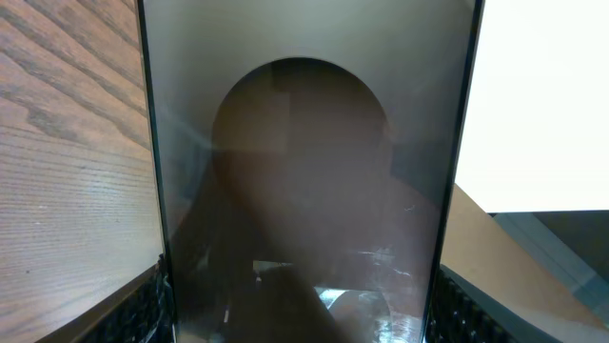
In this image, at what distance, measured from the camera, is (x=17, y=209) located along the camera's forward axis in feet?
0.582

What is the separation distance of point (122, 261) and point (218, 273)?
30.5cm

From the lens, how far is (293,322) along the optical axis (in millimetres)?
94

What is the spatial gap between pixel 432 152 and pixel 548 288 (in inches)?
39.24

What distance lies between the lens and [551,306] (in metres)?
0.798

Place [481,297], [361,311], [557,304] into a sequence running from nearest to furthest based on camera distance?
[481,297] → [361,311] → [557,304]

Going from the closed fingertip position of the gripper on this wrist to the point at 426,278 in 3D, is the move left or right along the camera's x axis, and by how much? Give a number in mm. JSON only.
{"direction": "right", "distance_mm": 35}

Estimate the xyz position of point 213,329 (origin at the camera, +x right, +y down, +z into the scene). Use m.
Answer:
(-0.029, 0.049, 0.096)

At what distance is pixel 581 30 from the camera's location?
0.938 ft

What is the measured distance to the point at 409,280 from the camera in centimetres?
8.7

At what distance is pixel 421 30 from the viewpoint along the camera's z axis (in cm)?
7.0

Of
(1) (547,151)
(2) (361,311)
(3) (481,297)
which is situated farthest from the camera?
(1) (547,151)

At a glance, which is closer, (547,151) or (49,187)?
(49,187)

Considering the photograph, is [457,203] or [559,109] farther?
[457,203]

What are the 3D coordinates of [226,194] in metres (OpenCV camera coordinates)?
(-0.022, 0.006, 0.084)

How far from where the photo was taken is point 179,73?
75mm

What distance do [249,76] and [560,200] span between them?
63.9 cm

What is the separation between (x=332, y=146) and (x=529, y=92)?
43.7cm

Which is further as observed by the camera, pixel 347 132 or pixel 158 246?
pixel 158 246

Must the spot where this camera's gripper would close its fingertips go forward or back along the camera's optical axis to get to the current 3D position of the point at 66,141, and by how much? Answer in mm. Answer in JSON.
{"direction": "forward", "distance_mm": 69}

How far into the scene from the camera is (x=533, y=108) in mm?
412

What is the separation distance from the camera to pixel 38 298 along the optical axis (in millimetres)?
272

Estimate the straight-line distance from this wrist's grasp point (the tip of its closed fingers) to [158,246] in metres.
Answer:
0.333

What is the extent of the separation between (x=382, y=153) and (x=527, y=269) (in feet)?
3.196

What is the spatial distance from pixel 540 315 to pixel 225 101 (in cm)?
103.6

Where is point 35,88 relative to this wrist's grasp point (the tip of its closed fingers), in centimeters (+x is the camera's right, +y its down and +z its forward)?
(-11.6, -7.0, 3.7)

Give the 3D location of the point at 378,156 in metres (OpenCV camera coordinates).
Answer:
(0.018, -0.004, 0.079)
